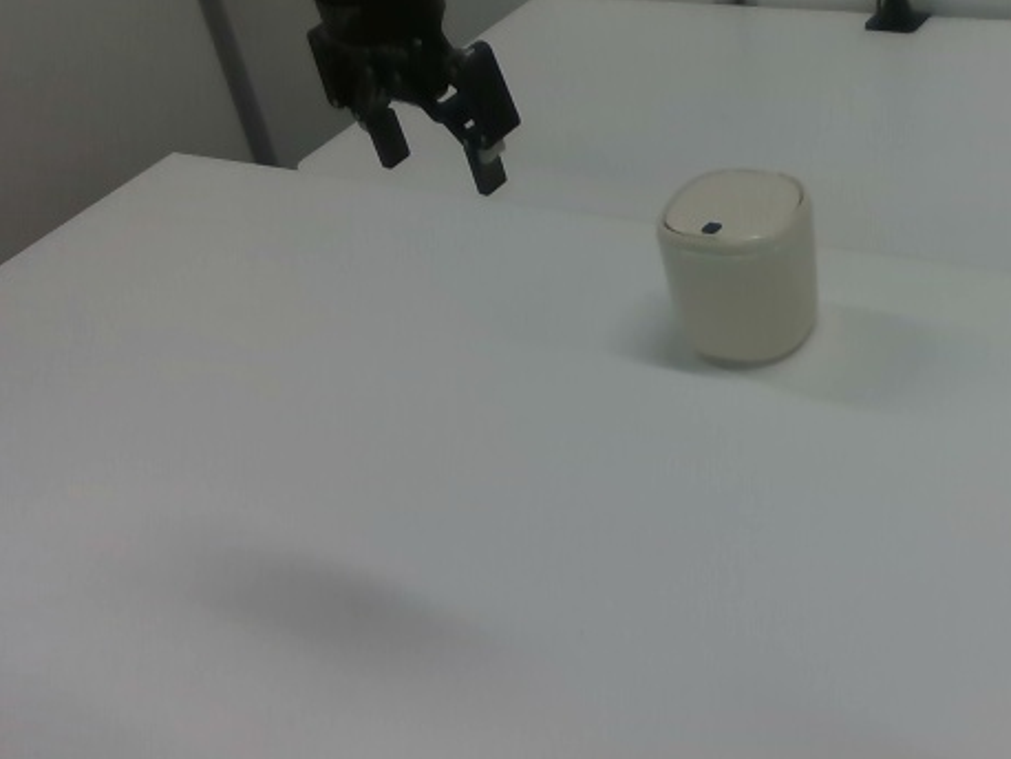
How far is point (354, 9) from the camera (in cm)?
78.4
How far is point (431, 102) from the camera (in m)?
0.827
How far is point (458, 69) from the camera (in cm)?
79.7
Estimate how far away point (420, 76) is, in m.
0.825
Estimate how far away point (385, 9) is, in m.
0.786
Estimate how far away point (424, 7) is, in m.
0.801
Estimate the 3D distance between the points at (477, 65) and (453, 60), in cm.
1.6
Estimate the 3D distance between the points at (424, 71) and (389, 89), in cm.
4.5
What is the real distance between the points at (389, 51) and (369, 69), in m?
0.019
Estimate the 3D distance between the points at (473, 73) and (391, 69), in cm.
6.0
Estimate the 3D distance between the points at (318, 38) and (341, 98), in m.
0.045
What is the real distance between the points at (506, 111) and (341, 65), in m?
0.133
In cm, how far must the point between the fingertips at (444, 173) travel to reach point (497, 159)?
6.0
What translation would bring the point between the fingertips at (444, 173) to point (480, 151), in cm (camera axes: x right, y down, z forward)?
3.3, -0.9, -5.3
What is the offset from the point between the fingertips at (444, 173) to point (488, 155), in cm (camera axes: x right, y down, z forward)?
3.8, -0.6, -5.0
